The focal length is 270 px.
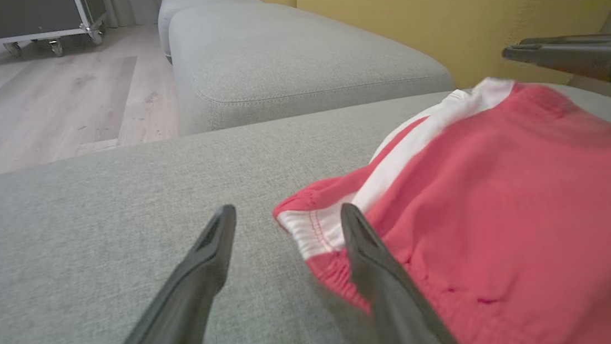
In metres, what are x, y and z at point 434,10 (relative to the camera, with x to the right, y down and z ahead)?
(0.308, -0.388, 0.687)

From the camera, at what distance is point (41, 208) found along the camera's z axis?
16.6cm

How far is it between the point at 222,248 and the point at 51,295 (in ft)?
0.355

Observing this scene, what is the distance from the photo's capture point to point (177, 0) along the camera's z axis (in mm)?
1487

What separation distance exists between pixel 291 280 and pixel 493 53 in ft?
2.238

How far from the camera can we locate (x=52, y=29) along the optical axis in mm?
1721

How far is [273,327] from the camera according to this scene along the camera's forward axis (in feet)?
0.362

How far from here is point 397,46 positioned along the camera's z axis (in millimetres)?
671

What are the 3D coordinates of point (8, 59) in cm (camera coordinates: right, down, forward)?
(-215.7, -83.4, 178.4)

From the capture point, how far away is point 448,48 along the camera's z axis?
0.667 metres

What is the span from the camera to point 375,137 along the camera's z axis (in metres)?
0.250

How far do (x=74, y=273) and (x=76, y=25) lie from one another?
244.5cm

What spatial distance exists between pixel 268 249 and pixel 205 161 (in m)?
0.111

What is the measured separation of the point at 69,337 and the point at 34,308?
0.090 ft

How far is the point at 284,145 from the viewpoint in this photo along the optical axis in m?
0.240

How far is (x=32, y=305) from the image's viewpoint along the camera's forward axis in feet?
0.360

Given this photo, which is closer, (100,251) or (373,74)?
(100,251)

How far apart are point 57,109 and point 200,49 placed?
3.380ft

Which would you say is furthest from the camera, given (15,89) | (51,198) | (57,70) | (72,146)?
(57,70)

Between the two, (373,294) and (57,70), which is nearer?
(373,294)

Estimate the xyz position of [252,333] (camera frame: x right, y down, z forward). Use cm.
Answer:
(-2.2, 6.8, 10.8)

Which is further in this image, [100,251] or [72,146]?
[72,146]

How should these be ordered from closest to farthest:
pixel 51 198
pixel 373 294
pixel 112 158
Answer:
pixel 373 294, pixel 51 198, pixel 112 158
